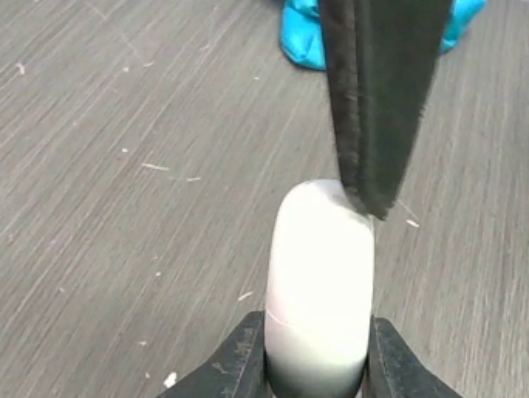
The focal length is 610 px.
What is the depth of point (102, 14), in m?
0.48
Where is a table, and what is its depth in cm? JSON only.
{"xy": [13, 161], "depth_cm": 37.4}
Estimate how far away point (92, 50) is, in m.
0.46
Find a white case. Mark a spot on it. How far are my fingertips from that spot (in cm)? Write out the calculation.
Where the fingertips would meet: pixel (311, 326), depth ≈ 14.9 cm
White case: pixel (320, 271), depth ≈ 11.3 cm
Ahead = object depth − fingertip depth = 11.3 − 14.9 = -3.6 cm
Right of the fingertips ≈ 0.2 cm
Down from the fingertips ≈ -1.4 cm
Total distance = √(ahead² + right² + down²) = √((-3.6)² + 0.2² + (-1.4)²) = 3.9 cm
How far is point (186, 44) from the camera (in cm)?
47.8
